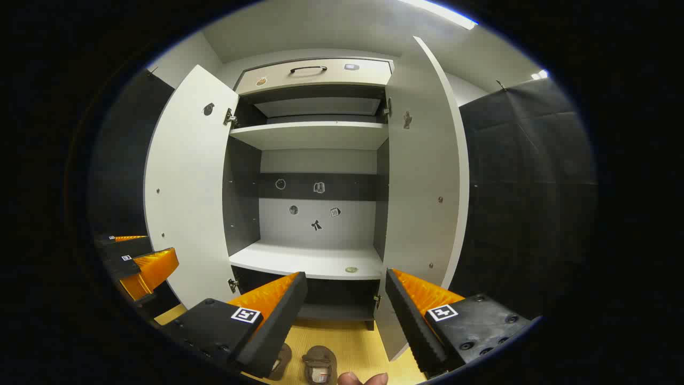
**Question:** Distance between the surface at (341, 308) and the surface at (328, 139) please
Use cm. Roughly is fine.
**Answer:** 66 cm

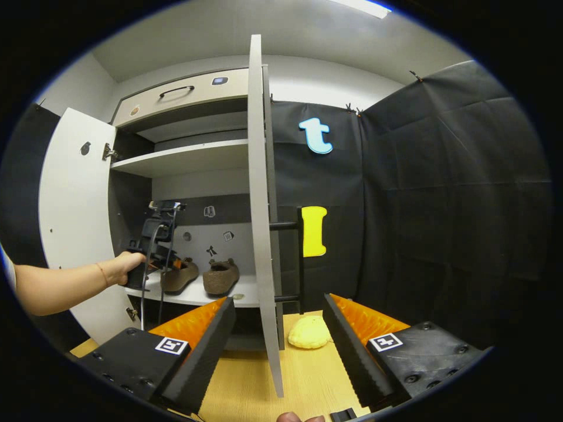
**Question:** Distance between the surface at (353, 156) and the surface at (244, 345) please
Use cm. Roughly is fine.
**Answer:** 125 cm

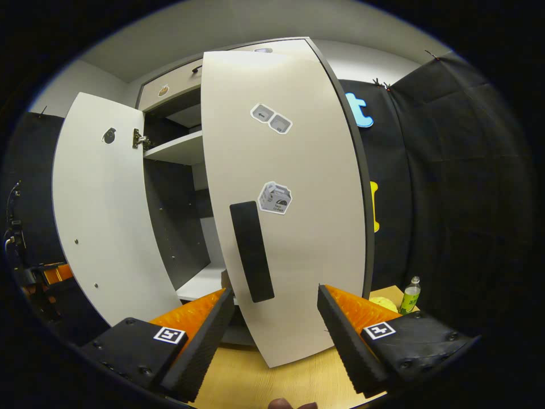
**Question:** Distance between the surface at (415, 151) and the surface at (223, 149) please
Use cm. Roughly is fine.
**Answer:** 108 cm

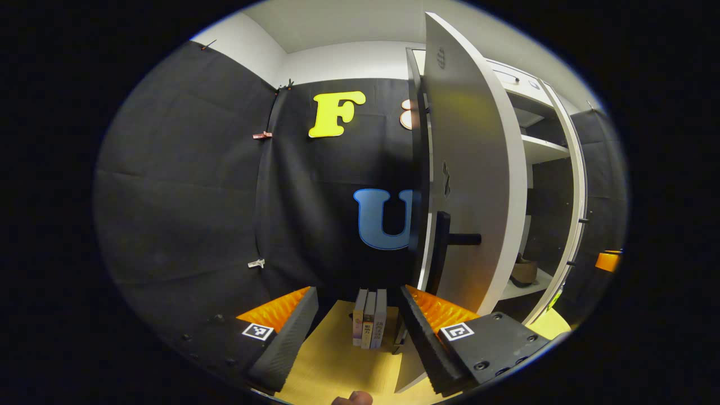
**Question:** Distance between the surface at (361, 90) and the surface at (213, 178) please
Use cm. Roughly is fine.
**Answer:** 90 cm

